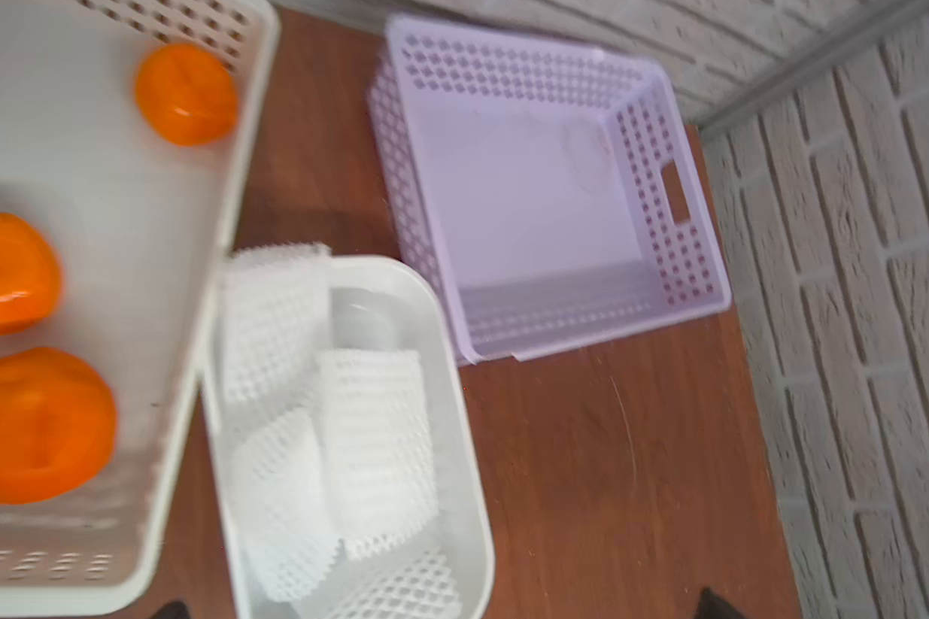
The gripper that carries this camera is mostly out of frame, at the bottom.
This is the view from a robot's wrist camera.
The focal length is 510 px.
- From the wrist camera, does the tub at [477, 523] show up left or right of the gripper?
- right
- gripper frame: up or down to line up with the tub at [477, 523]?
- down
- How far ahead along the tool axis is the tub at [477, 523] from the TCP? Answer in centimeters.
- 19.1 cm
